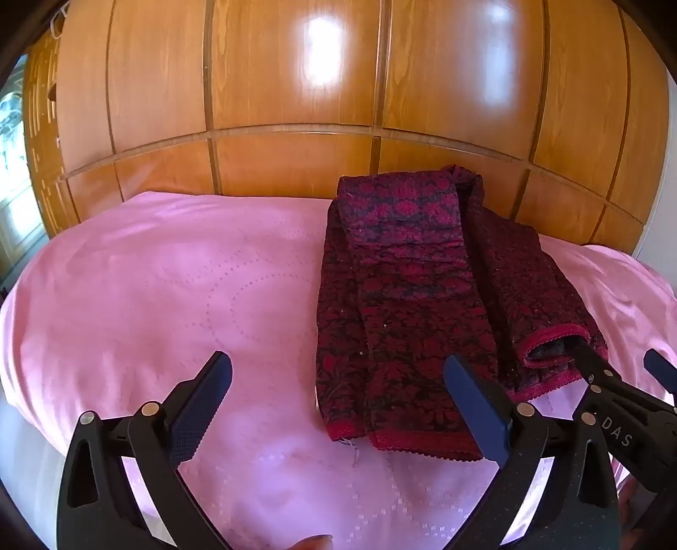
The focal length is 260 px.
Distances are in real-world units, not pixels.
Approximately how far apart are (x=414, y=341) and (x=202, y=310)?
0.220 metres

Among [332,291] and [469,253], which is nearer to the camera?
[332,291]

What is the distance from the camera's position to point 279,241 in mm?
377

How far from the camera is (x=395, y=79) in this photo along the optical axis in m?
0.399

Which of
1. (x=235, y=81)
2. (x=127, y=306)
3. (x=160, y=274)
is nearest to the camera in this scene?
(x=127, y=306)

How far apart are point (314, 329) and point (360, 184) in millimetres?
181

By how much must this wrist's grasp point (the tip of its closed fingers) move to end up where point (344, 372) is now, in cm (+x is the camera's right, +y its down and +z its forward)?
(0.5, 3.4, 5.4)

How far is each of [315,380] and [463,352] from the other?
12.0cm

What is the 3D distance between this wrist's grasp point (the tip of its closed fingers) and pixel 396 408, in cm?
6.1

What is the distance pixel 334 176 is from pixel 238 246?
11.76 inches

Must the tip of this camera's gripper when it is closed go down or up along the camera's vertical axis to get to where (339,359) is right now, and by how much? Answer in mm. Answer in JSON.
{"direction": "down", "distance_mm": 27}

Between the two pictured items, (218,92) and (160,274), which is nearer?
(160,274)

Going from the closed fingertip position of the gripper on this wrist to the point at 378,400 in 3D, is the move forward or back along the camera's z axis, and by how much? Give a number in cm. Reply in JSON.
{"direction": "forward", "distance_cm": 2.3}

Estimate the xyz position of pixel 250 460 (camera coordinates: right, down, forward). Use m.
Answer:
(-0.063, 0.130, 0.148)

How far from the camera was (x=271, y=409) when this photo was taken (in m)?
0.184

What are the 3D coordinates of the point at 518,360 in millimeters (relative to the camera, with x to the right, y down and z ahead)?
(155, 69, 177)

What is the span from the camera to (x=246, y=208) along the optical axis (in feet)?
1.554

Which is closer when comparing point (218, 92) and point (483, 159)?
point (218, 92)

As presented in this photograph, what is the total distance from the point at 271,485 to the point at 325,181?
564 millimetres

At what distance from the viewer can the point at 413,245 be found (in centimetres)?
29.9

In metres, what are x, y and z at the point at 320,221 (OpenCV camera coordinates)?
(-0.028, -0.101, 0.437)

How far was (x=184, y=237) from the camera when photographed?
0.380 metres

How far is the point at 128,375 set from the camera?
0.183 metres

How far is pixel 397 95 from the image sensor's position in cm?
42.2

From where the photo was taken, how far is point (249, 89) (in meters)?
0.419

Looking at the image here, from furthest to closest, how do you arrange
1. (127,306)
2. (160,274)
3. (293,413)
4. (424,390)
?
(160,274) > (127,306) > (293,413) > (424,390)

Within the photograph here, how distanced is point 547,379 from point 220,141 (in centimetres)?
69.8
